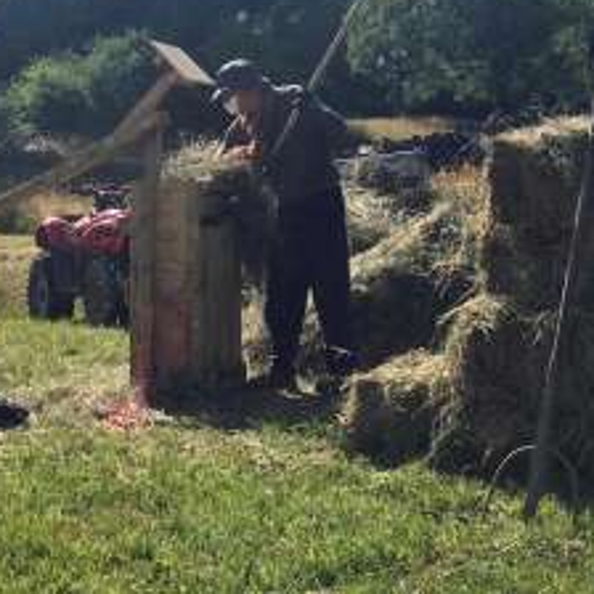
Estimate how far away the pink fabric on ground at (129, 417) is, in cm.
696.5
